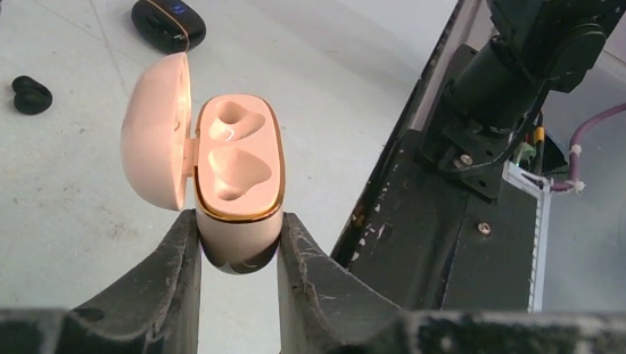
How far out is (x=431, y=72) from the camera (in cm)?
48.8

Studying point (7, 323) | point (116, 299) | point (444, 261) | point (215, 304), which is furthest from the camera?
point (444, 261)

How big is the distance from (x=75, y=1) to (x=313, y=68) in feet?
0.639

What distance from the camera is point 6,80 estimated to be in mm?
279

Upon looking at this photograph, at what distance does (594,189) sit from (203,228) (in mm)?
449

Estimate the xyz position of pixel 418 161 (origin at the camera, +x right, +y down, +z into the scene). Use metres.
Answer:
(0.079, -0.013, 0.388)

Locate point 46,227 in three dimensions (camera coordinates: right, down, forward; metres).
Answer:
(-0.138, 0.026, 0.239)

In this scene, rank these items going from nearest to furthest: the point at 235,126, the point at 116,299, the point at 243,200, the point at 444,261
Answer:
the point at 116,299 < the point at 243,200 < the point at 235,126 < the point at 444,261

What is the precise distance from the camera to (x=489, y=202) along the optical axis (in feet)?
1.285

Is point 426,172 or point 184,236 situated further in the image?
point 426,172

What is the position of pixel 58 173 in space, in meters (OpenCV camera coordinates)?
(-0.143, -0.002, 0.259)

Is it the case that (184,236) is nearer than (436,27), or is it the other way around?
(184,236)

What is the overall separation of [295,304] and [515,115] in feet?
1.206

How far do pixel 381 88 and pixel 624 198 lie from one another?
24.7cm

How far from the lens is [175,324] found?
0.253 feet

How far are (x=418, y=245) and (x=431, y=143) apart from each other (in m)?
0.096

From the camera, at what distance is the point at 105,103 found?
11.86 inches

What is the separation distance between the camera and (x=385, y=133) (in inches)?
15.74

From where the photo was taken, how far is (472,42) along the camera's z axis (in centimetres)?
55.4

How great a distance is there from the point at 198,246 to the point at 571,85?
348mm

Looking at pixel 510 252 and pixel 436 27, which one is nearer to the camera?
pixel 510 252

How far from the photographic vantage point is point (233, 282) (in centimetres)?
26.7

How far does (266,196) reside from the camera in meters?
0.116
